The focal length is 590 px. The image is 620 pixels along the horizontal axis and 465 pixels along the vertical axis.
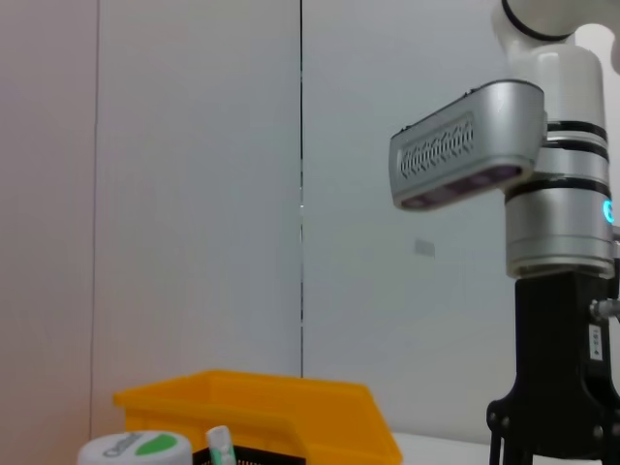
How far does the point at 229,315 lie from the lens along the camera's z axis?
0.762 m

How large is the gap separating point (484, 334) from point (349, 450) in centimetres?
33.2

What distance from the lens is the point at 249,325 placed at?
800 mm

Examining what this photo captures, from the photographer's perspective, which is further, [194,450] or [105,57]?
[105,57]

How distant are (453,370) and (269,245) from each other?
1.009 feet

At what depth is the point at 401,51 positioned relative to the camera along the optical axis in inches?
33.89

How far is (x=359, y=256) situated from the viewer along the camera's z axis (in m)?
0.873

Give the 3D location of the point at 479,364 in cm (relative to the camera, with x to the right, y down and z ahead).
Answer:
(23.5, 17.4, 79.6)

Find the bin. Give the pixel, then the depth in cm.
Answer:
(251, 412), 44.5 cm

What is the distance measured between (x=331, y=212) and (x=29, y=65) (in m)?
0.479

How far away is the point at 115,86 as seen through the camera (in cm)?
61.5

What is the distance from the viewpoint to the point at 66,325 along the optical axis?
552mm

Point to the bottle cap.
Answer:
(135, 447)

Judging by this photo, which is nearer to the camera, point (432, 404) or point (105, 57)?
point (105, 57)

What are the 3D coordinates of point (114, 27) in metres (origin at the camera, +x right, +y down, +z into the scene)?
(-0.196, -0.215, 0.618)

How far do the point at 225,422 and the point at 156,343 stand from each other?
0.725ft

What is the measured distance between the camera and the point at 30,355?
520 mm

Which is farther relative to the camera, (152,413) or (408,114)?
(408,114)

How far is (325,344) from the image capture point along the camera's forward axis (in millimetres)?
891
